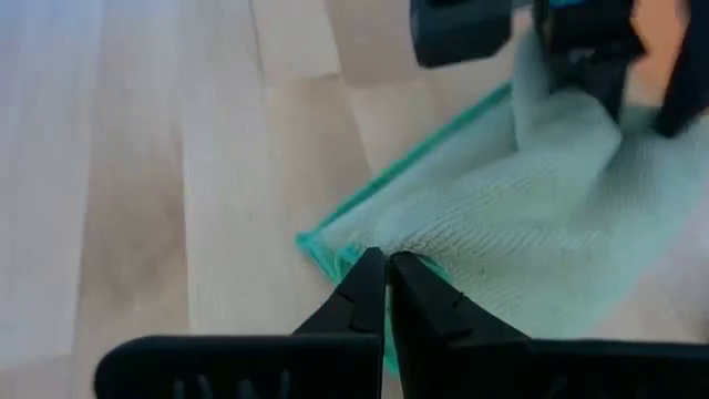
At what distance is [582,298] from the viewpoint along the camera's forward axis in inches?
5.58

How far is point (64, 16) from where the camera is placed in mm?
218

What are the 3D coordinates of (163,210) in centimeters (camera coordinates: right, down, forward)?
(-9.1, 0.3, 16.7)

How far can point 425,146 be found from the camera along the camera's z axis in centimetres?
18.1

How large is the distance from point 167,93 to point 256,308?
0.129m

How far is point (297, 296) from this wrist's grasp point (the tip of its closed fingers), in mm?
58

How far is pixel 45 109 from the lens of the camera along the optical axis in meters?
0.190

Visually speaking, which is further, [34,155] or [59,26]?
[59,26]

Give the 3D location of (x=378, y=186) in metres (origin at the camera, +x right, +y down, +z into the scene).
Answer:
(0.010, -0.008, 0.172)

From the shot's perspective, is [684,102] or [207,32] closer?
[684,102]

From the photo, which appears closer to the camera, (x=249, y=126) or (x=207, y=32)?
(x=249, y=126)

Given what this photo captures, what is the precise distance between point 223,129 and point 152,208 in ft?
0.171

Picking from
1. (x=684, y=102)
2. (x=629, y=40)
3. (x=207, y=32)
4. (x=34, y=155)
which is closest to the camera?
(x=629, y=40)

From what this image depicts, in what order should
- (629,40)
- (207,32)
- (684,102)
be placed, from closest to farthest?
(629,40) → (684,102) → (207,32)

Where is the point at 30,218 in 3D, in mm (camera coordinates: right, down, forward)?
(-152, 7, 165)

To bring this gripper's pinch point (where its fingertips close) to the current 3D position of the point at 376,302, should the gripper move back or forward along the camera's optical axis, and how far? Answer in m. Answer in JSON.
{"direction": "back", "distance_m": 0.040}

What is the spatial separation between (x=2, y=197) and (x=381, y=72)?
0.198 metres

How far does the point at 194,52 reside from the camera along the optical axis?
0.678 ft

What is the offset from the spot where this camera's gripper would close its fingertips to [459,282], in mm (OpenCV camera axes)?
(24, 7, 10)

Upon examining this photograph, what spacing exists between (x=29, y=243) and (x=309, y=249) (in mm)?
127

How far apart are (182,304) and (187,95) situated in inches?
4.39

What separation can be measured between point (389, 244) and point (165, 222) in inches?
4.36

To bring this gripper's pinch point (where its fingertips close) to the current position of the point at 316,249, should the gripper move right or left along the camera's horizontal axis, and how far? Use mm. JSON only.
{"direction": "left", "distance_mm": 28}

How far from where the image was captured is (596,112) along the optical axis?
15.6cm

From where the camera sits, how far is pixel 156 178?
173 mm

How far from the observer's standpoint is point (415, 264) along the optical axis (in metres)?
0.089

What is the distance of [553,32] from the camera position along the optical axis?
12.5cm
